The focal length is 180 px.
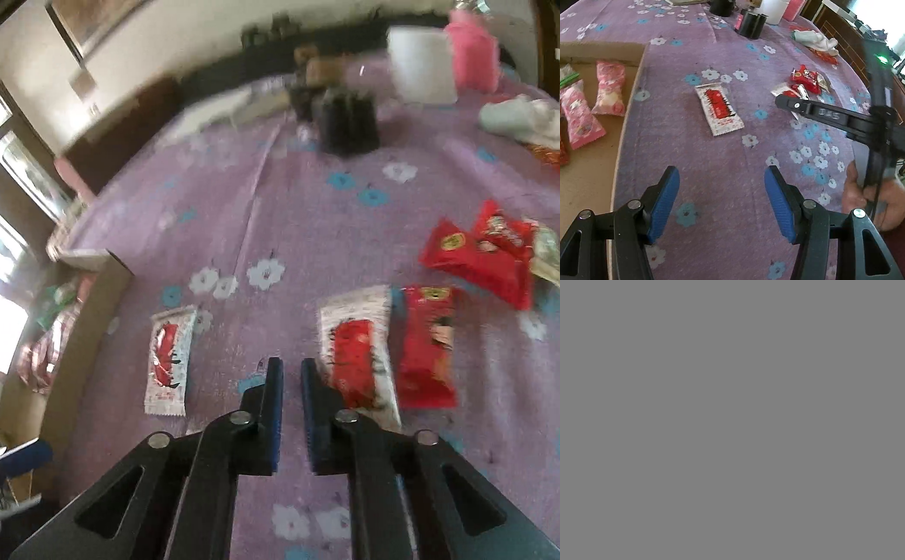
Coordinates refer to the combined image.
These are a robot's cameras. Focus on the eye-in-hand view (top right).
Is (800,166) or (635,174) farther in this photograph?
(800,166)

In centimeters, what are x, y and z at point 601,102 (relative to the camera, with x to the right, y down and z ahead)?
(-13.4, -3.5, 14.5)

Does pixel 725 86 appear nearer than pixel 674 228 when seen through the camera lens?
No

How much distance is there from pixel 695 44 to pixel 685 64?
0.192 ft

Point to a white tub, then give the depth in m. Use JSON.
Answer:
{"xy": [774, 5], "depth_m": 0.373}

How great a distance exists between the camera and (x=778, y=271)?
0.478 feet

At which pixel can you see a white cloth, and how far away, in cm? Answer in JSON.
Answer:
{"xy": [815, 39], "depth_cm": 37.5}

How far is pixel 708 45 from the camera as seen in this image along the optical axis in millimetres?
276

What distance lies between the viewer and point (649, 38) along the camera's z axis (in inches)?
9.47

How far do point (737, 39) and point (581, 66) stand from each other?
0.283 m

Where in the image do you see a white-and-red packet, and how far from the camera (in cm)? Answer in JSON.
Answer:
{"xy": [719, 109], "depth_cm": 21.5}

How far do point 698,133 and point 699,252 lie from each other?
0.404ft

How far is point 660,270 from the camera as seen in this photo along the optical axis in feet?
0.378

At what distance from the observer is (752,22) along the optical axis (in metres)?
0.303

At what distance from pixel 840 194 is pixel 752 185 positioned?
0.470ft

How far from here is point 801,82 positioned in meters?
0.299

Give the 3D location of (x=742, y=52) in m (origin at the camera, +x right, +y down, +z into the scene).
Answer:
(0.019, -0.158, 0.297)

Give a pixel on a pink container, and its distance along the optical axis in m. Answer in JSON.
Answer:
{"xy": [794, 2], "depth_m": 0.433}

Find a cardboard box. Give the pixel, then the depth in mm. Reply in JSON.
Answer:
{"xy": [599, 164], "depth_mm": 135}

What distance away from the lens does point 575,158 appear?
125 mm

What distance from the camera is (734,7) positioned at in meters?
0.357

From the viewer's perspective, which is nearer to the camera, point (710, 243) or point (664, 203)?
point (664, 203)
